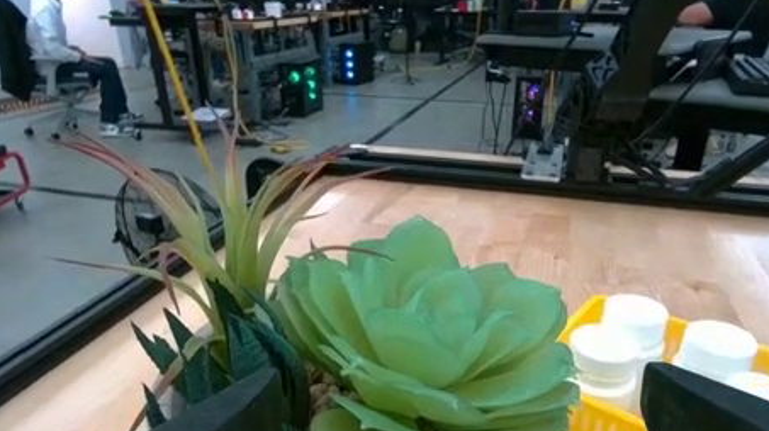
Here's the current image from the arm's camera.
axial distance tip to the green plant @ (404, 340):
1.5 inches
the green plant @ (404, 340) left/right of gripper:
left
